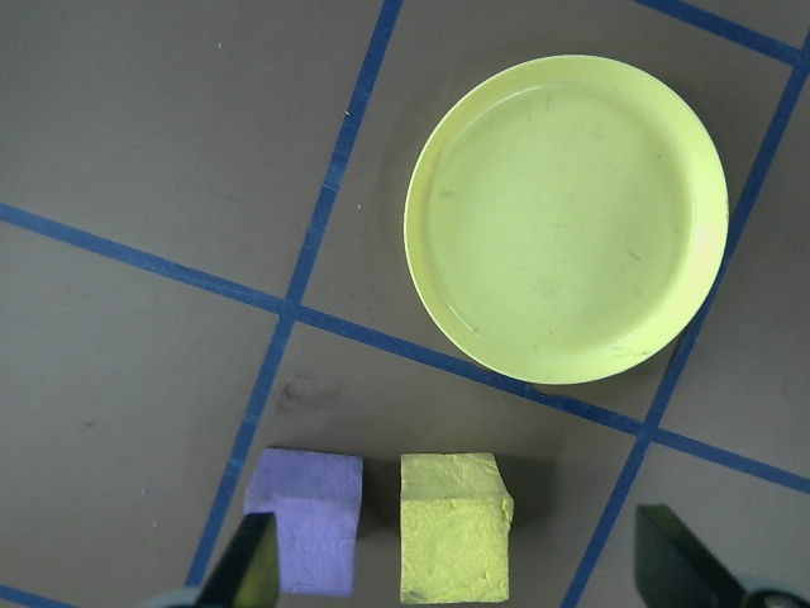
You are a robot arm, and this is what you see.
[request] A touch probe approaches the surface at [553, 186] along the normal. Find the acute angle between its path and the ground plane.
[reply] 89°
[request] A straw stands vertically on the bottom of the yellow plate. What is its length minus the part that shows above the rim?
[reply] 0.016 m
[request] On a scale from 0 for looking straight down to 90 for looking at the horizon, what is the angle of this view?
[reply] 9°
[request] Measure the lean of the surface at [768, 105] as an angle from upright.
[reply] 90°
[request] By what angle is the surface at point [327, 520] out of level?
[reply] 3°
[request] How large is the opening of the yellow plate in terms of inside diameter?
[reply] 0.175 m
